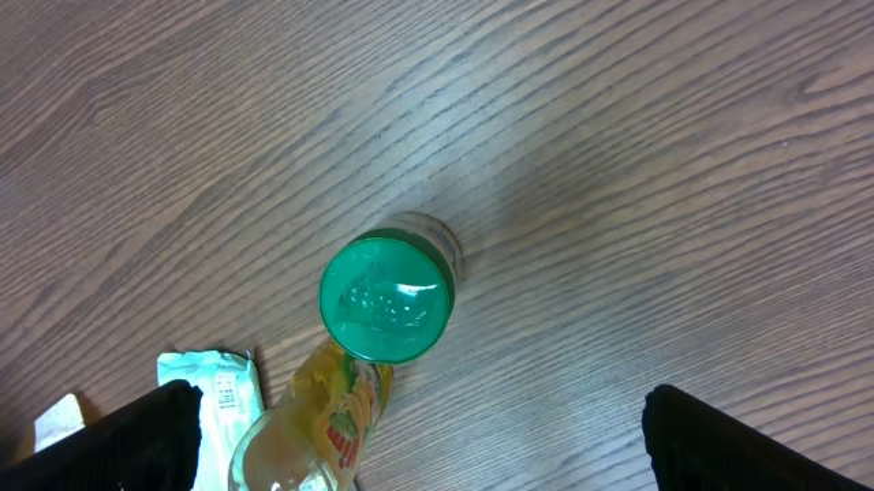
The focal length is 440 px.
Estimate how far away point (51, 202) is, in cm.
31.9
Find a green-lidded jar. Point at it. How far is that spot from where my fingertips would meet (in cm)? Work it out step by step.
Where the fingertips would meet: at (432, 405), depth ~ 9.5 cm
Green-lidded jar: at (389, 278), depth ~ 20.9 cm
Ahead = object depth - fingertip depth = 20.9 - 9.5 = 11.4 cm
Right of the fingertips ~ -2.0 cm
Down from the fingertips ~ -1.8 cm
Straight-line distance = sqrt(ahead**2 + right**2 + down**2) = sqrt(11.4**2 + (-2.0)**2 + (-1.8)**2) = 11.7 cm
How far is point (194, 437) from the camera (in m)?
0.09
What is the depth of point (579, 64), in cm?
25.7
